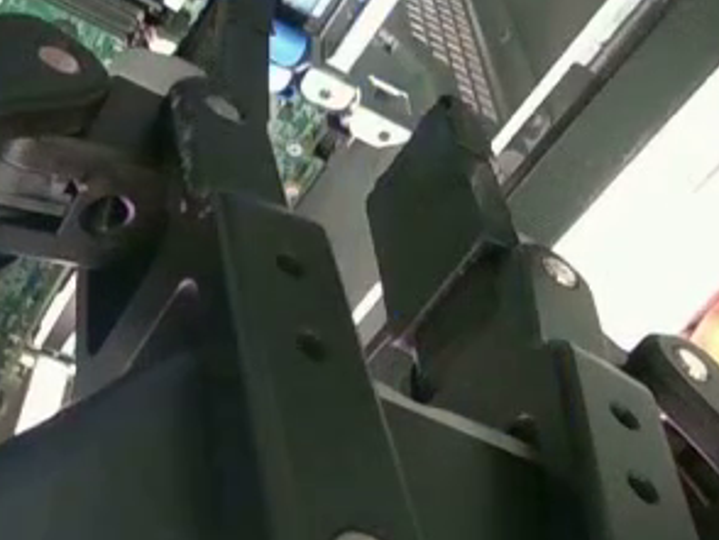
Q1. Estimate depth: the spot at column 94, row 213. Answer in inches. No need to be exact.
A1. ~4 inches.

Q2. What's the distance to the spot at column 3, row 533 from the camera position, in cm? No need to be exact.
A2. ~7 centimetres.

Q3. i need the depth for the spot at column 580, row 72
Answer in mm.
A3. ~216 millimetres.

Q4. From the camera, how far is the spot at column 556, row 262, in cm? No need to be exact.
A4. ~13 centimetres.

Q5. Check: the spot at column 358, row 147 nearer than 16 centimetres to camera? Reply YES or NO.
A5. NO.

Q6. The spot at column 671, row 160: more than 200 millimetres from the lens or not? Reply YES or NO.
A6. YES.

